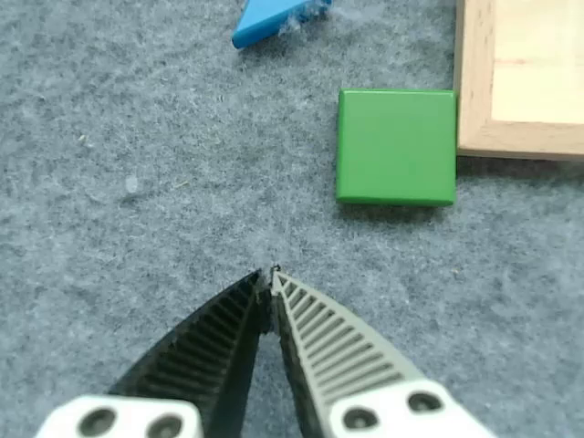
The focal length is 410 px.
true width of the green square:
0.035 m.
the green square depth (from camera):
0.124 m.
